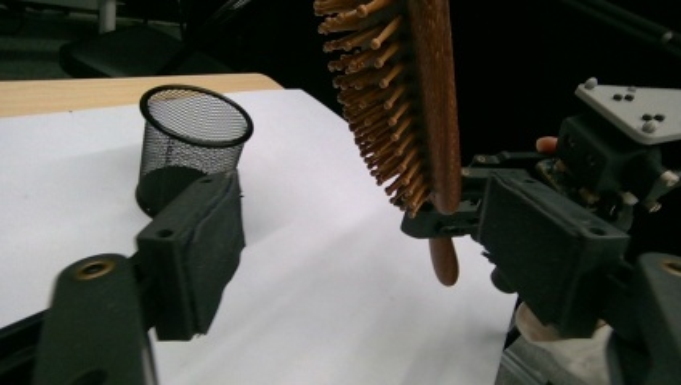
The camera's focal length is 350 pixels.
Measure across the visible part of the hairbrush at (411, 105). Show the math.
Actual span ~ 4.5 cm
Edges: (342, 110), (455, 102)
Span in pixels = sqrt((455 - 342)**2 + (110 - 102)**2) = 113 px
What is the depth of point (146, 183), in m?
0.30
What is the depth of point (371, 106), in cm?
13.8
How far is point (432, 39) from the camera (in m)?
0.11
